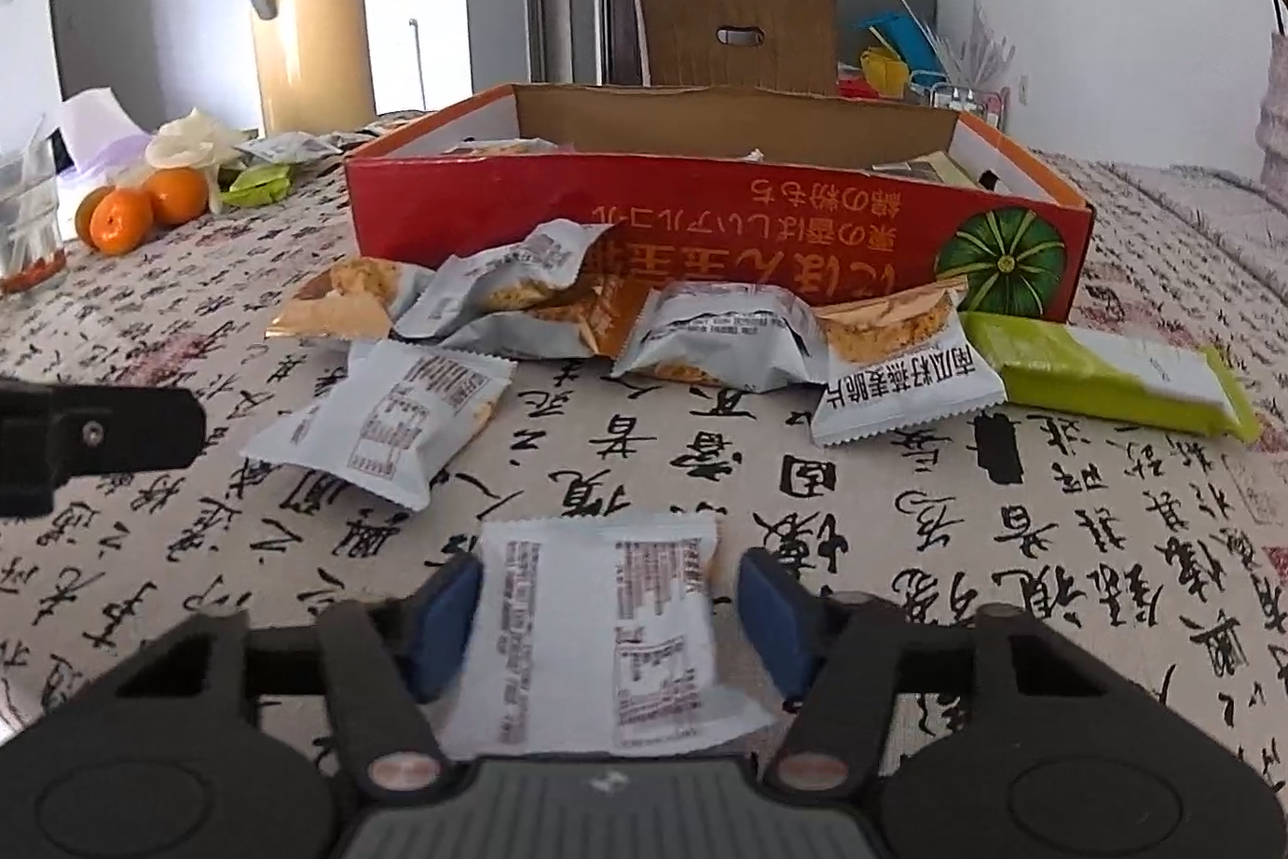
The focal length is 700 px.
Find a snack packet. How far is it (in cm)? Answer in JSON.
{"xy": [736, 335], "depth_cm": 23.4}
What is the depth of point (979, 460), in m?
0.207
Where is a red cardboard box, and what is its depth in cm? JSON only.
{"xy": [658, 167], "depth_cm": 25.6}
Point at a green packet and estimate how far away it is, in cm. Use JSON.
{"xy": [1067, 368], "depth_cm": 21.3}
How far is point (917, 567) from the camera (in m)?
0.171
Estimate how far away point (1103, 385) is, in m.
0.212
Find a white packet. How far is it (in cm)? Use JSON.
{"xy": [404, 410], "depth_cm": 20.1}
